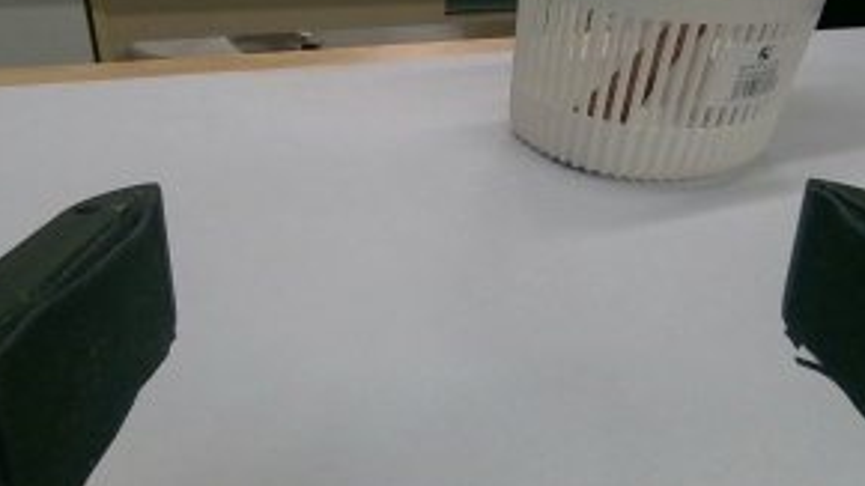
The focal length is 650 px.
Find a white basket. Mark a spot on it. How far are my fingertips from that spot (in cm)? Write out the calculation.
Where the fingertips would meet: at (464, 209), depth ≈ 11.4 cm
White basket: at (657, 55), depth ≈ 28.8 cm
Ahead = object depth − fingertip depth = 28.8 − 11.4 = 17.4 cm
Right of the fingertips ≈ 10.1 cm
Down from the fingertips ≈ -5.7 cm
Total distance = √(ahead² + right² + down²) = √(17.4² + 10.1² + (-5.7)²) = 20.9 cm
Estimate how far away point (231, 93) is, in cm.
39.5
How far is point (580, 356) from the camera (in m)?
0.213
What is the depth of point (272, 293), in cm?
23.3
